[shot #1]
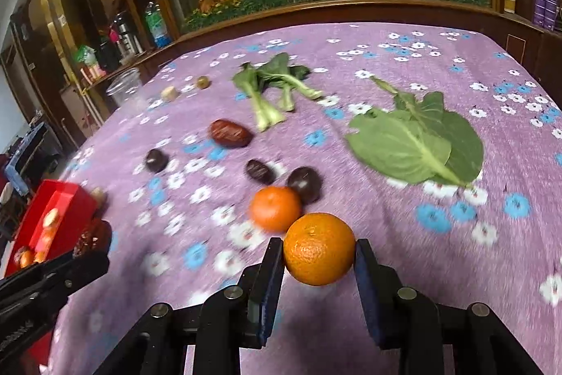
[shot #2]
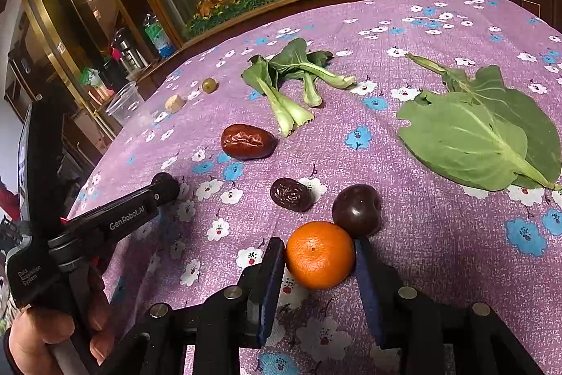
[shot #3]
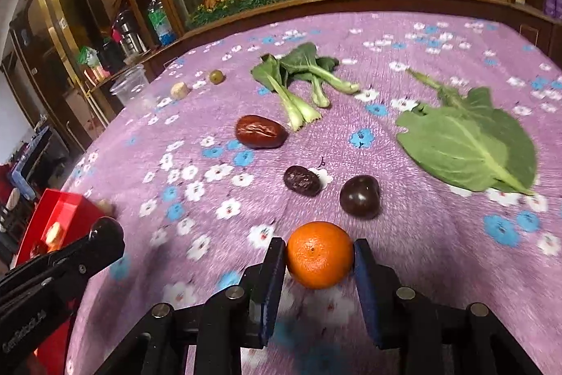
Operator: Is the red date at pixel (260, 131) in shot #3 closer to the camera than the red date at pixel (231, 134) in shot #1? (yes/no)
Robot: Yes.
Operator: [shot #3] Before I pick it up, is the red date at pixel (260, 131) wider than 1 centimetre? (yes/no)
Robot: Yes.
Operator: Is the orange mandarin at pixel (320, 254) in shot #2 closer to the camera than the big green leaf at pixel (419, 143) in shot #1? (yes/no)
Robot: Yes.
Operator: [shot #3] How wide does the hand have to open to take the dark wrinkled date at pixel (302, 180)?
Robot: Roughly 1.8 centimetres.
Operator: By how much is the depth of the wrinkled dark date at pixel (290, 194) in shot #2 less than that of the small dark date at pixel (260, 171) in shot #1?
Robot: 5.3 centimetres.
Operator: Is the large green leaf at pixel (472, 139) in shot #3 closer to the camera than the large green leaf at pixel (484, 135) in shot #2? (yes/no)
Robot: No.
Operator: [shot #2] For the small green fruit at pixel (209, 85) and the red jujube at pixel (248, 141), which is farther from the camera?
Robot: The small green fruit.
